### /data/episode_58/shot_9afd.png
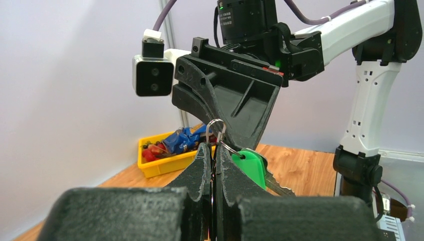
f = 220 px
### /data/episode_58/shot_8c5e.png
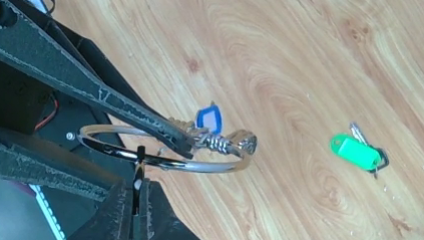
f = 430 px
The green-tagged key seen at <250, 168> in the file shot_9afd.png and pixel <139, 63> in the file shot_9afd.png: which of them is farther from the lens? pixel <139, 63> in the file shot_9afd.png
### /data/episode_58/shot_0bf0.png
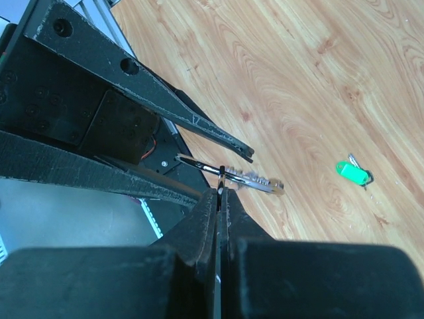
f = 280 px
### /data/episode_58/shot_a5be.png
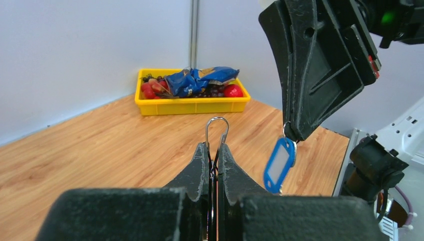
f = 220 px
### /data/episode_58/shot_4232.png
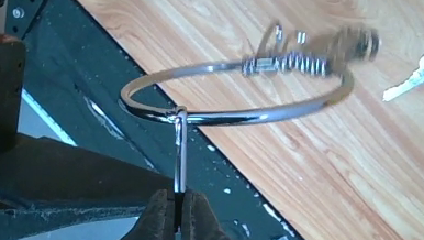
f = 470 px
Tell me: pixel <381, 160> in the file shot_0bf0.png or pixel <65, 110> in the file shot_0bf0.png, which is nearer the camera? pixel <65, 110> in the file shot_0bf0.png
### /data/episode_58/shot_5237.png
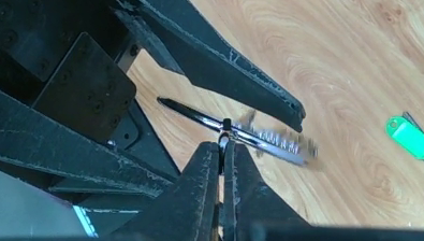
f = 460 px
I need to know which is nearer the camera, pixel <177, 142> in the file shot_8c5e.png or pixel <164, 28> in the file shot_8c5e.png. pixel <177, 142> in the file shot_8c5e.png
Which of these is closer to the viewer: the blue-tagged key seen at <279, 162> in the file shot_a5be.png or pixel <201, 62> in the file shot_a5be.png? blue-tagged key seen at <279, 162> in the file shot_a5be.png
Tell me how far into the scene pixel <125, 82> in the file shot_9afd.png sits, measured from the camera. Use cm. 84.6
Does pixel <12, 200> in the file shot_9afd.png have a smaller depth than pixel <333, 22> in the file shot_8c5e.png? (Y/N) N
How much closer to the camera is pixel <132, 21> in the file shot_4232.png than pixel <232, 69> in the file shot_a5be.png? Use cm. 28.3
